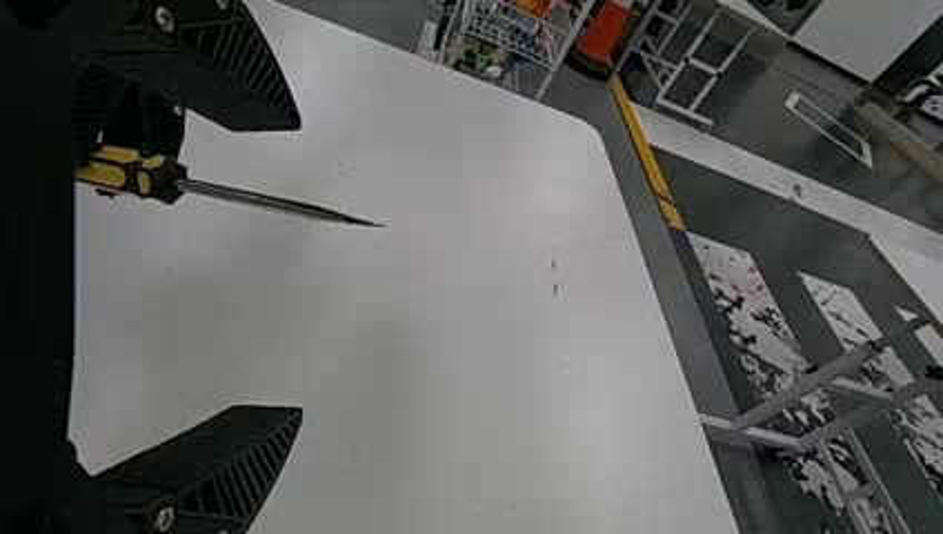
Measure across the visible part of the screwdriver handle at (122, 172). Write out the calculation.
True size ≈ 3.9 cm
Opposite edges: (87, 165), (176, 183)
Apparent size = sqrt((176 - 87)^2 + (183 - 165)^2) = 91 px
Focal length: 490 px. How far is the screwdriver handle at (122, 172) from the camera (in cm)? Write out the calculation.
Depth = focal length * true size / apparent size = 490 * 3.9 / 91 = 21.0 cm
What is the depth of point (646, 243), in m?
2.11
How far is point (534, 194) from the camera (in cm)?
61.5
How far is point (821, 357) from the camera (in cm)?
203.3
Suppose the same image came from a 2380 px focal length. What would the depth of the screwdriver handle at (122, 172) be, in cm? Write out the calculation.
Depth = focal length * true size / apparent size = 2380 * 3.9 / 91 = 102.0 cm
